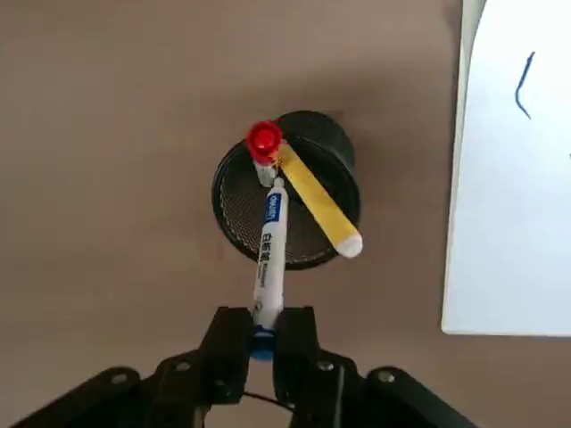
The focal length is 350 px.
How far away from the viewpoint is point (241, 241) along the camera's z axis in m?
0.224

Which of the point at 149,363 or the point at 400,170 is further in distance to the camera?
the point at 149,363

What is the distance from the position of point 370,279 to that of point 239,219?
16.1 centimetres

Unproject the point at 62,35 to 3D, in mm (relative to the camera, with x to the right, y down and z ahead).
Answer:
(-182, -147, 275)

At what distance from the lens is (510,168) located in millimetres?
261

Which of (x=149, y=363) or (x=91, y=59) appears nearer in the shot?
(x=91, y=59)

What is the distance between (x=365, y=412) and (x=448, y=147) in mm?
225

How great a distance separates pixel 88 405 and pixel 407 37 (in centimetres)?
26.5

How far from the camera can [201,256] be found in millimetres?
349

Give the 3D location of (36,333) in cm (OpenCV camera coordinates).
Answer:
(-32.9, 15.2, 44.6)

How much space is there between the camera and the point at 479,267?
30.2 centimetres

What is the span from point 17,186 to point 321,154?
33.2 cm

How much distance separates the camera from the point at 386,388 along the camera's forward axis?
0.093 m

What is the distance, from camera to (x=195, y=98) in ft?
0.919

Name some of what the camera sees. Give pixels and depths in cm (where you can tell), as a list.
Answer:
- red-capped pen (264,144): 17.3 cm
- black mesh pen cup (288,189)
- blue pen (268,253): 16.9 cm
- yellow pen (317,205): 20.1 cm

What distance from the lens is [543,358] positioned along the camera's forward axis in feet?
1.094

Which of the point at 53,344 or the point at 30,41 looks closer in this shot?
the point at 30,41

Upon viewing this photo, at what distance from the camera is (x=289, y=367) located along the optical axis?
0.111 m
